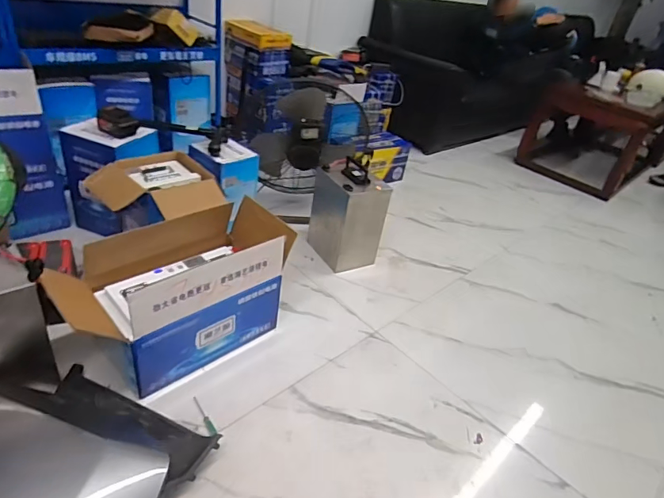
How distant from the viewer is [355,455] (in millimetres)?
1027

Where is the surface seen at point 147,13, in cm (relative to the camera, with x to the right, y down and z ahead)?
(-71.5, -91.2, 172.1)

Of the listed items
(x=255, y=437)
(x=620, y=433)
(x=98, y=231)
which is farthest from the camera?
(x=98, y=231)

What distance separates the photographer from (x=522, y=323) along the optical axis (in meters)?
1.488

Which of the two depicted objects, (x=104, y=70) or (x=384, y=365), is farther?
(x=104, y=70)

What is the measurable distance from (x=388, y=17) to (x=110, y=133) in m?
1.843

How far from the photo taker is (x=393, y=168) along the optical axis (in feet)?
7.099

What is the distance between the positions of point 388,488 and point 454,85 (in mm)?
2007

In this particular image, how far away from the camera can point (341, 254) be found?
5.111 feet

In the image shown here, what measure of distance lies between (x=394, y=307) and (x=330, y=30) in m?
1.709

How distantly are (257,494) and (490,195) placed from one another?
1.771 metres

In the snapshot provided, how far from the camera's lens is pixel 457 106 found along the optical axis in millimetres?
2413

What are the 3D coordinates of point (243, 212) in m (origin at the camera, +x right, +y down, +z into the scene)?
(-0.258, -0.107, 1.292)

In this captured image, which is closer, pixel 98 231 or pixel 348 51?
pixel 98 231

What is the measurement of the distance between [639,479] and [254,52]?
80.76 inches

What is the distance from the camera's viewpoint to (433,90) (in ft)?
7.853

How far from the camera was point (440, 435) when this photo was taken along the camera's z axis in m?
1.116

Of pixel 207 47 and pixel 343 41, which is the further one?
pixel 343 41

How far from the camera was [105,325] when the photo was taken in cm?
99.3

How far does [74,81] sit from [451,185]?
170.4 centimetres

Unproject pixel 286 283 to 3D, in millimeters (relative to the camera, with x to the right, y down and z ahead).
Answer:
(-148, 112, 1441)

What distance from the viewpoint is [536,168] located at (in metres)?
2.494

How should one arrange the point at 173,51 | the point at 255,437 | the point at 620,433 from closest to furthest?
the point at 255,437 < the point at 620,433 < the point at 173,51
